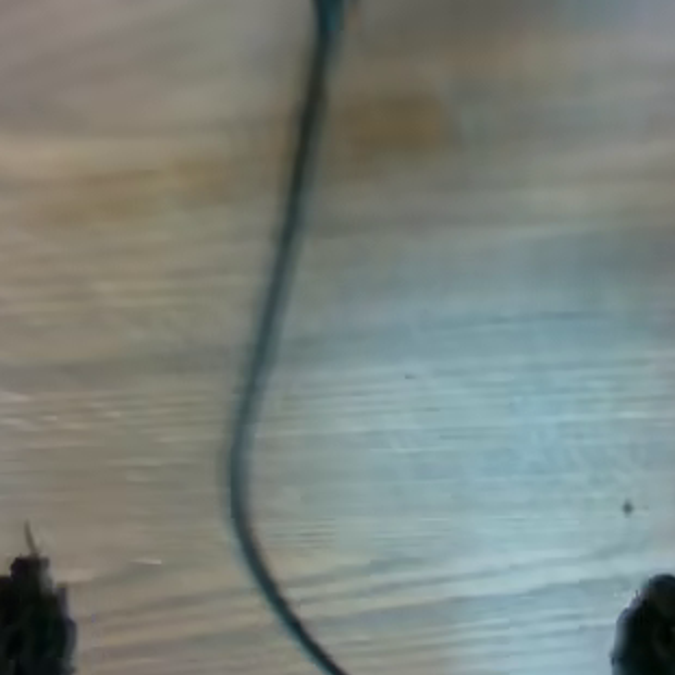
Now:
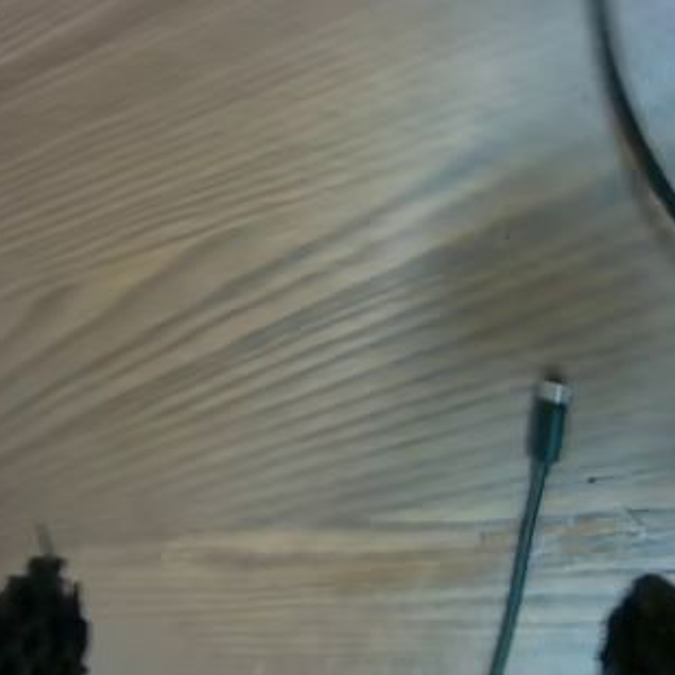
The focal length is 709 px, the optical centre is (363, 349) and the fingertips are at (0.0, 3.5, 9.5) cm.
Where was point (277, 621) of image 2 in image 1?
out of view
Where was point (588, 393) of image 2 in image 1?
out of view
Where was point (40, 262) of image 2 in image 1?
out of view
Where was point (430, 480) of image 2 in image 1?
[171, 50]
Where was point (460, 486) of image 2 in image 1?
[216, 60]
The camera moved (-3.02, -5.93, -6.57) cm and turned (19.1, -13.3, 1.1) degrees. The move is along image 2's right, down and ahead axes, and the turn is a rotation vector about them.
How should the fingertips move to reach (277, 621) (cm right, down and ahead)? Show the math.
In image 1: out of view, so can't triangulate
Depth by eye ~ 30.0 cm
Right of the camera = (x - centre x) * depth / focal length = (277 - 363) * 30.0 / 709 = -3.6 cm
Down from the camera = (y - centre y) * depth / focal length = (621 - 349) * 30.0 / 709 = 11.5 cm
Offset = (right, down, depth) - fingertips = (-3.6, 11.5, 30.0) - (0.0, 3.5, 9.5) = (-3.6, 8.0, 20.5) cm
Is that point where the fingertips would close? no
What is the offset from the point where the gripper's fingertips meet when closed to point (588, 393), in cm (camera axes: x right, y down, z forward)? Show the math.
In image 1: out of view, so can't triangulate
Depth by eye ~ 23.9 cm
Right of the camera = (x - centre x) * depth / focal length = (588 - 363) * 23.9 / 709 = 7.6 cm
Down from the camera = (y - centre y) * depth / focal length = (393 - 349) * 23.9 / 709 = 1.5 cm
Offset = (right, down, depth) - fingertips = (7.6, 1.5, 23.9) - (0.0, 3.5, 9.5) = (7.6, -2.0, 14.4) cm
Is that point where the fingertips would close? no
